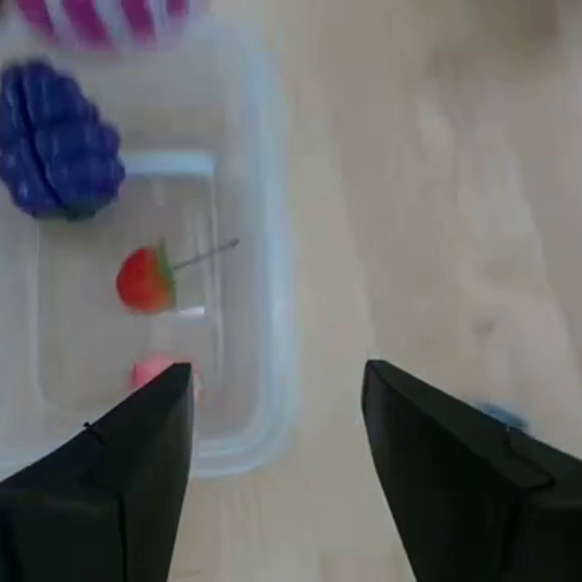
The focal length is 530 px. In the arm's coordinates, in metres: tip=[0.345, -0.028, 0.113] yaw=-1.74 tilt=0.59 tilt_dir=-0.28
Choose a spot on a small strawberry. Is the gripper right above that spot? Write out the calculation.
Small strawberry: pixel (141, 280)
Going straight down, the gripper lands at: (231, 397)
Offset right in the image ~ -0.038 m
Offset up in the image ~ 0.046 m
Image right, in the arm's axes = (cos(yaw), sin(yaw)) = (cos(-1.74), sin(-1.74)) = (-0.168, -0.986)
Image up, in the arm's axes = (-sin(yaw), cos(yaw)) = (0.986, -0.168)
Move = offset right * image right + offset up * image up = -0.038 * (-0.168, -0.986) + 0.046 * (0.986, -0.168) = (0.052, 0.030) m
Target = tip + move = (0.345, -0.028) + (0.052, 0.030) = (0.397, 0.002) m
Length of the move = sqrt(0.052**2 + 0.030**2) = 0.060 m
Lined up (within 0.02 m)? 0.060 >= 0.02, so no
